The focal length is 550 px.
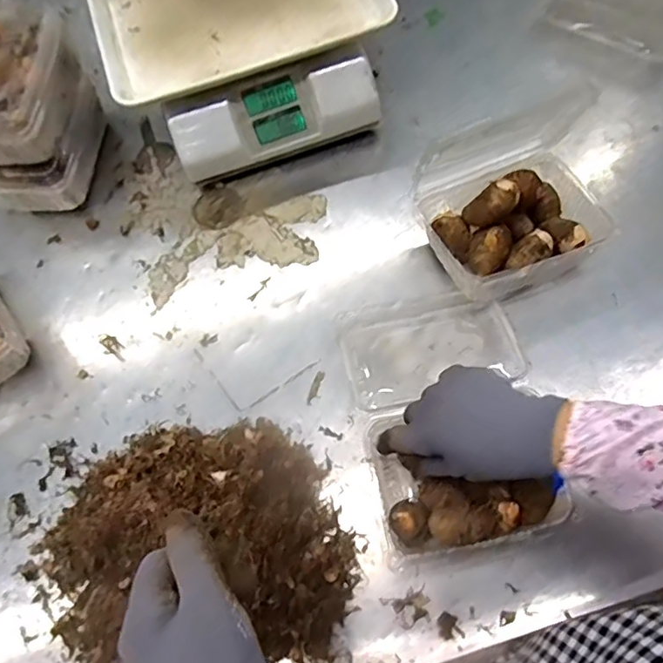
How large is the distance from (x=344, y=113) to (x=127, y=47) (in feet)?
0.756

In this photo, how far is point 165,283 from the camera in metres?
0.634

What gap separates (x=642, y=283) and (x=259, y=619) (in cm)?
50.3

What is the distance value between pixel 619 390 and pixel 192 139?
0.516 m

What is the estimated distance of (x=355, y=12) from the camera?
599mm

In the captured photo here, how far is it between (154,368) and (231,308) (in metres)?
0.101

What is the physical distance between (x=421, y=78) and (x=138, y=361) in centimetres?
49.6

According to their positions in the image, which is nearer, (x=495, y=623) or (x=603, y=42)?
(x=495, y=623)

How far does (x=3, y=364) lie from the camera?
585mm

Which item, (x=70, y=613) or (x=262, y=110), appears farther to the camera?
(x=262, y=110)

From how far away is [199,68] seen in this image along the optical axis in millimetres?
595

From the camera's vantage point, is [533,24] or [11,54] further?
[533,24]

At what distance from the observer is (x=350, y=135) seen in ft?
2.202

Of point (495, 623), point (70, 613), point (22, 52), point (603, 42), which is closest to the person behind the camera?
point (495, 623)

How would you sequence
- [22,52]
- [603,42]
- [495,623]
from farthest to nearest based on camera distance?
[603,42], [22,52], [495,623]

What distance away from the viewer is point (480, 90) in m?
0.721

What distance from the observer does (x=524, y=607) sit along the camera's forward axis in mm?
456

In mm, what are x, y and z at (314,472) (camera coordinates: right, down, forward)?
(-16, 136, 524)

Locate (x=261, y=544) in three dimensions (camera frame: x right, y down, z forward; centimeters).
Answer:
(-6.0, 18.5, 47.5)

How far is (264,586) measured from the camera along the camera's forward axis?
46.7 cm

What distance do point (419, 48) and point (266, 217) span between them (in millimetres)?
317

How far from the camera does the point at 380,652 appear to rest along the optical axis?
458mm

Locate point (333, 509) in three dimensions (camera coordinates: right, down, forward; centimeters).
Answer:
(0.2, 16.8, 51.1)
